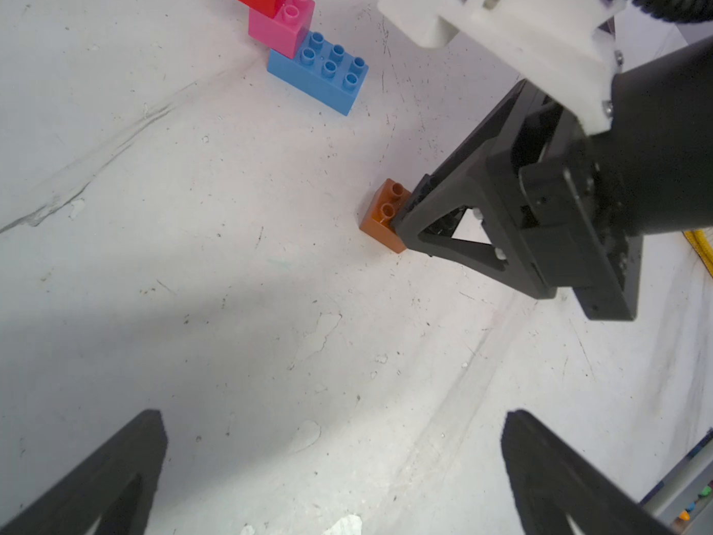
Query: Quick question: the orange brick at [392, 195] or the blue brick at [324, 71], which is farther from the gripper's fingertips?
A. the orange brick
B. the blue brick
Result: B
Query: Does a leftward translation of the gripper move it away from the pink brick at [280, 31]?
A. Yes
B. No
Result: B
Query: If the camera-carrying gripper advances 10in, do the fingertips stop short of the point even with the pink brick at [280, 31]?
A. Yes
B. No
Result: B
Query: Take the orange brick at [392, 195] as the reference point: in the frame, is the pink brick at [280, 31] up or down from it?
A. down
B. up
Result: B
